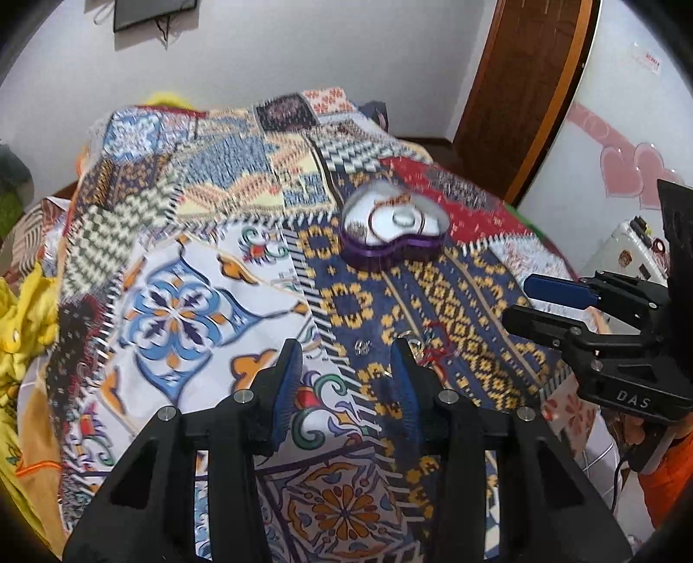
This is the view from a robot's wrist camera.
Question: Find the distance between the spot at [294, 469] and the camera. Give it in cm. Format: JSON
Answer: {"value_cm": 10.3}

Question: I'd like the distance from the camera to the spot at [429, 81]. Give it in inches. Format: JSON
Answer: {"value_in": 56.1}

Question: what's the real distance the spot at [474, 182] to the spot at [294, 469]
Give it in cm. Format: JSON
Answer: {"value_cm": 217.9}

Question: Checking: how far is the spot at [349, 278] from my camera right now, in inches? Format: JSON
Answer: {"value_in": 8.6}

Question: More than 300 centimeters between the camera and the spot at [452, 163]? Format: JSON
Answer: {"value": false}

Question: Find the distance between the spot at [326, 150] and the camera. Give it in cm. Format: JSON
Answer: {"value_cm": 33.2}

